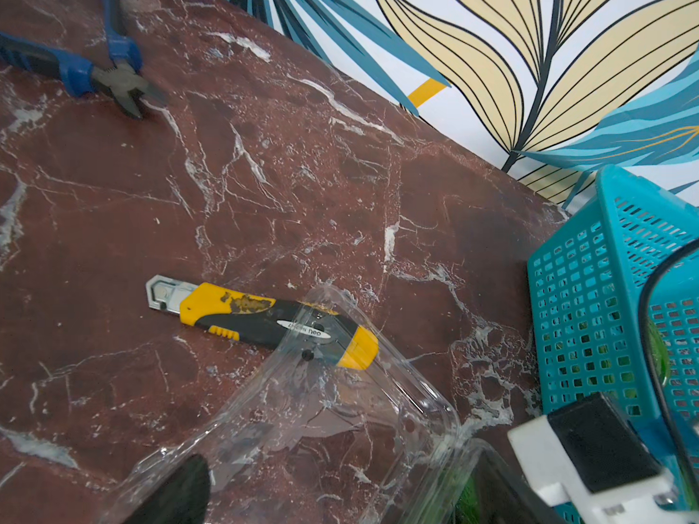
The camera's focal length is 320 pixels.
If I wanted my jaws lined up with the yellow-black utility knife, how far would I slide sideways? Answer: left 66 mm
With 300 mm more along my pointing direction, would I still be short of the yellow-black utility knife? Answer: no
